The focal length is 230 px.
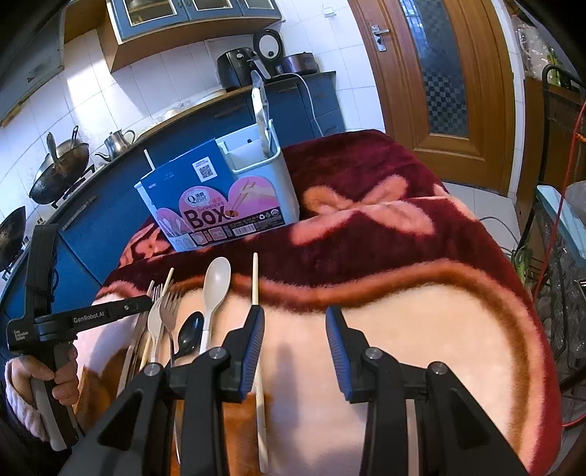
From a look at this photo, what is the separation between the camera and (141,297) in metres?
0.210

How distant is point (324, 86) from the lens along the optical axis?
109.2 centimetres

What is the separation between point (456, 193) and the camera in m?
1.072

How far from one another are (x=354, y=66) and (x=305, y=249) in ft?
4.732

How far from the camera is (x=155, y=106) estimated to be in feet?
2.784

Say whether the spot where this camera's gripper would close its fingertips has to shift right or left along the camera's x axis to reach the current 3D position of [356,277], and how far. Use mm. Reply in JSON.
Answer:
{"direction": "right", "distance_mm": 47}

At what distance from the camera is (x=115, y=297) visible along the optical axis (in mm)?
262

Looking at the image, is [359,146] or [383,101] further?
[383,101]

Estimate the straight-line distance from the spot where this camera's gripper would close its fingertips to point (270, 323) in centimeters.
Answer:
4.0

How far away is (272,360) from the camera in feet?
0.455

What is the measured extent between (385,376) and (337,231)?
0.161 metres

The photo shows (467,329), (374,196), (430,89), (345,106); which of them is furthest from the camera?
(345,106)

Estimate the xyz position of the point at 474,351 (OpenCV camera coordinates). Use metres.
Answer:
(0.109, 0.059, 0.093)

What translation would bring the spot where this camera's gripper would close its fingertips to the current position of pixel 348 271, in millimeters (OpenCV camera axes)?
(42, -22, 45)

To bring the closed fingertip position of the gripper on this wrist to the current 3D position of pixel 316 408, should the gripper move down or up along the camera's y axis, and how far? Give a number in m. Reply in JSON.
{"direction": "down", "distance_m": 0.052}

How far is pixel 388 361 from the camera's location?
71 millimetres

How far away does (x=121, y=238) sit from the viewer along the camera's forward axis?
55.9 centimetres

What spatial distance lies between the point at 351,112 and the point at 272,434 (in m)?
1.622

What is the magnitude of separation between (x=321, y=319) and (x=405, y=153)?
288 millimetres

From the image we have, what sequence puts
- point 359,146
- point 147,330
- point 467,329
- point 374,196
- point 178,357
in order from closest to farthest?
point 467,329 < point 178,357 < point 147,330 < point 374,196 < point 359,146

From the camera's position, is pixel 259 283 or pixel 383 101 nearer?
pixel 259 283

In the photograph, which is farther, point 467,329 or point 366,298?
point 366,298

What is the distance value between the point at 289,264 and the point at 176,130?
2.318 feet

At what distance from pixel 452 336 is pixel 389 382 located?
0.268 feet

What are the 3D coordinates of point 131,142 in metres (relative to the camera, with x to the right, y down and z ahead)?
(-0.787, -0.543, 0.776)

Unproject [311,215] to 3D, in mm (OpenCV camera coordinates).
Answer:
(22, -49, 281)

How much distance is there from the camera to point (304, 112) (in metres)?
1.038
